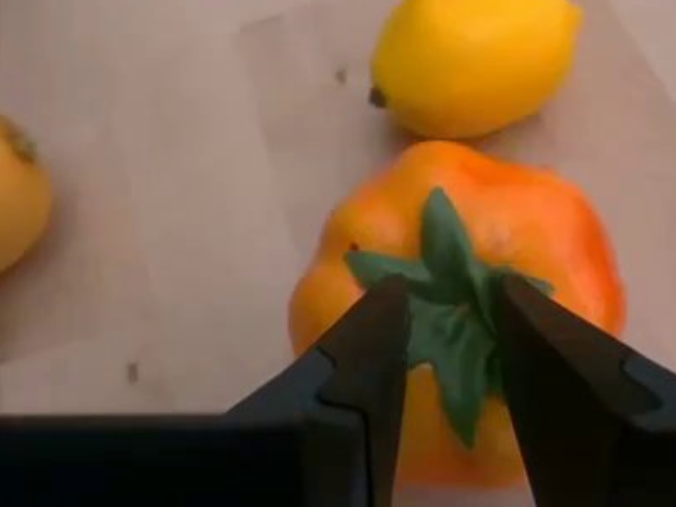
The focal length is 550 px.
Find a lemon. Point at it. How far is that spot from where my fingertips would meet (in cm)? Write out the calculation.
Where the fingertips would meet: pixel (461, 298), depth: about 10.9 cm
Lemon: pixel (474, 49), depth: about 14.8 cm
Forward = object depth - fingertip depth = 14.8 - 10.9 = 3.9 cm
Right of the fingertips: about 0.7 cm
Down from the fingertips: about -6.1 cm
Total distance = sqrt(forward^2 + right^2 + down^2) = sqrt(3.9^2 + 0.7^2 + (-6.1)^2) = 7.3 cm
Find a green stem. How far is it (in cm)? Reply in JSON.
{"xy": [452, 264], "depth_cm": 10.7}
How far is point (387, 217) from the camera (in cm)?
11.8
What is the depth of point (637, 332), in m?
0.153
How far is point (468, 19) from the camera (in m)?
0.145
